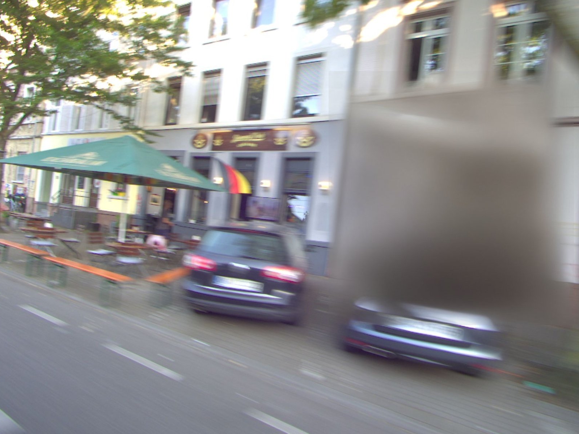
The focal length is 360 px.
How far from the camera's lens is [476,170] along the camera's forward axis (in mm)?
9066

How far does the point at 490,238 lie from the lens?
8.82 m

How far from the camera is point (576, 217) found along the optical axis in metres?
8.04

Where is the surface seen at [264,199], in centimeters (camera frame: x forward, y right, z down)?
(1203, -86, -55)

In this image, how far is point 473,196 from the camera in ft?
29.7

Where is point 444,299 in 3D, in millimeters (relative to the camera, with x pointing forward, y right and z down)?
(3667, 1577, 809)

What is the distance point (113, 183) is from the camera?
16.4 meters

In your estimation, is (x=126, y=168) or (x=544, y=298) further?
(x=544, y=298)

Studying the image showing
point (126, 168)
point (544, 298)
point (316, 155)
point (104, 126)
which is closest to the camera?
point (126, 168)

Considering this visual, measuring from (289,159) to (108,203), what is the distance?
9747 millimetres

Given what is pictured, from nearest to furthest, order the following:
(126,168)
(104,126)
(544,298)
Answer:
(126,168) < (544,298) < (104,126)

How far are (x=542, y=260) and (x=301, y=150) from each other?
704cm

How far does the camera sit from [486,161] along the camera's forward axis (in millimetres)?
9134

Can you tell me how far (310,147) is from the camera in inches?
450

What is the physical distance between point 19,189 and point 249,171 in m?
16.4

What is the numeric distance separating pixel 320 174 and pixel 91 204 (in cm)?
1241

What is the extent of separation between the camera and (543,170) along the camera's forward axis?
839 cm

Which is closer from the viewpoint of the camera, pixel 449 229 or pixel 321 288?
pixel 321 288

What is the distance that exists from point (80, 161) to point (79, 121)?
13627 millimetres

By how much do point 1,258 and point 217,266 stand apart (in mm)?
6059

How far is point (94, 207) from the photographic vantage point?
1688 cm

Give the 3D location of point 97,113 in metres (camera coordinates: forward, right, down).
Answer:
(17.57, -9.52, -4.94)

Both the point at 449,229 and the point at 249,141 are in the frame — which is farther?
the point at 249,141
